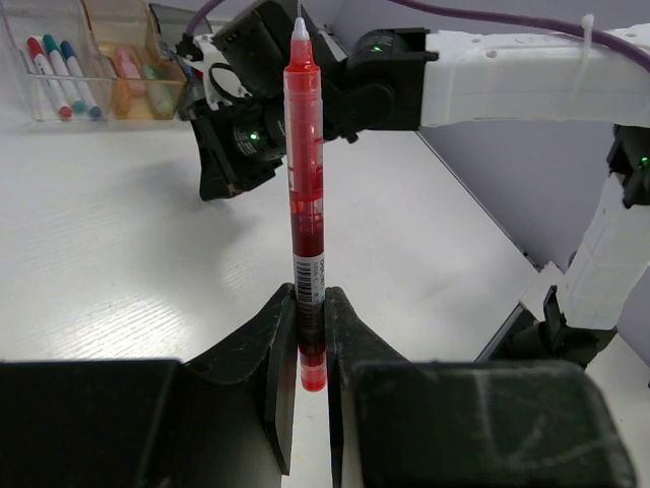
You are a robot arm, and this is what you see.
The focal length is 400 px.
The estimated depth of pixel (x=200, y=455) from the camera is 5 cm.
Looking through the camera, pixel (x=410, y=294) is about 56 cm away.
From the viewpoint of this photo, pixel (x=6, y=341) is 31 cm away.
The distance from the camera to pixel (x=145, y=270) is 39 cm.
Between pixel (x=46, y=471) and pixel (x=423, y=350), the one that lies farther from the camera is pixel (x=423, y=350).
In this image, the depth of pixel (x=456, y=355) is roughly 54 cm.
